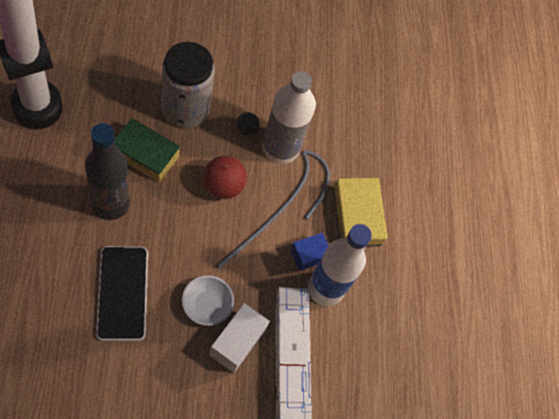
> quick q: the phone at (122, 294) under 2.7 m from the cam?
yep
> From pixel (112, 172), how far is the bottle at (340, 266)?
approx. 0.35 m
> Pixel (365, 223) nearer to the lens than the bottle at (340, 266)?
nope
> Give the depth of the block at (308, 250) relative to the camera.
approx. 1.25 m
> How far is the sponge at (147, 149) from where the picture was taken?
approx. 1.28 m
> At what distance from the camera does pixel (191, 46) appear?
approx. 1.24 m
